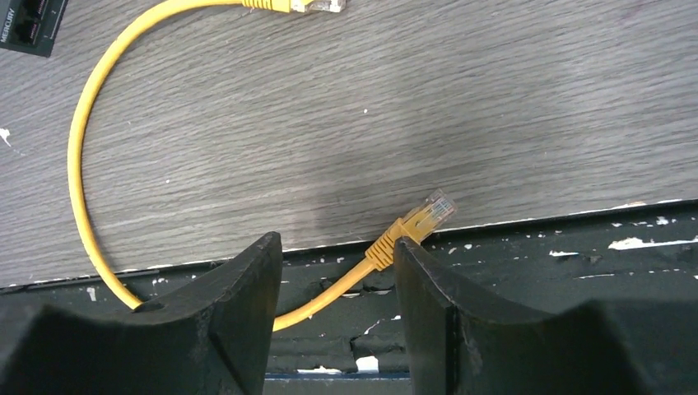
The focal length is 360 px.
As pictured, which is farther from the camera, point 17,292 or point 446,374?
point 17,292

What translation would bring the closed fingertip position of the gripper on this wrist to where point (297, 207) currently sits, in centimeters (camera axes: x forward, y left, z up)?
(2.2, 2.0, 1.5)

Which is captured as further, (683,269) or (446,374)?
(683,269)

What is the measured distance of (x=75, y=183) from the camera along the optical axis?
0.207m

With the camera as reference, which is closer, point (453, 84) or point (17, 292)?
point (453, 84)

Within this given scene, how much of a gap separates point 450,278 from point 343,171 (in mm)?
80

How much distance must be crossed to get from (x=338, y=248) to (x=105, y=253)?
14.8cm

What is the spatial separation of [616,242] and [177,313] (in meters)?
0.151

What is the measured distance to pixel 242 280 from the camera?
0.095 m

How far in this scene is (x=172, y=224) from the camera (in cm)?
19.5

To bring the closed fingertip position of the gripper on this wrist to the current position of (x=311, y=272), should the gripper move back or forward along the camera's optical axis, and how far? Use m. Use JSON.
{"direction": "forward", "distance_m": 0.025}

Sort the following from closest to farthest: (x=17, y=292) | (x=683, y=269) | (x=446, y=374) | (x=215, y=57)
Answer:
1. (x=446, y=374)
2. (x=683, y=269)
3. (x=215, y=57)
4. (x=17, y=292)

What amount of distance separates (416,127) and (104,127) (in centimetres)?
17.3

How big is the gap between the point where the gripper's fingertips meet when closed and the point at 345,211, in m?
0.021

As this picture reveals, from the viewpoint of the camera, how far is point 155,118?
0.188 metres

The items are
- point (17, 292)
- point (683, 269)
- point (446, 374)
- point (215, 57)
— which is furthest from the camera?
point (17, 292)

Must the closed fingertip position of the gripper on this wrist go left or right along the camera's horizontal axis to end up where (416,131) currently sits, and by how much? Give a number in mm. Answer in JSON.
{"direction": "right", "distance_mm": 33}

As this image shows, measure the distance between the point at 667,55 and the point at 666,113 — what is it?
0.065ft

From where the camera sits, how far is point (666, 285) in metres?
0.131

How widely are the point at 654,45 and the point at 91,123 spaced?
10.41 inches

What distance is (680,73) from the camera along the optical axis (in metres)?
0.122

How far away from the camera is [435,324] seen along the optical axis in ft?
0.281

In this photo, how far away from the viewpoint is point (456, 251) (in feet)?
0.501

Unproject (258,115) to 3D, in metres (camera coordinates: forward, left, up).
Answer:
(0.170, 0.042, 0.041)

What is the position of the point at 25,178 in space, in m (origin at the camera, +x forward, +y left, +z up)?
(0.224, 0.203, 0.015)

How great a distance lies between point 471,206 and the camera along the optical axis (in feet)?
0.487

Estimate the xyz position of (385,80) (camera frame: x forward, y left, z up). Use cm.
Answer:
(15.1, -1.7, 5.2)
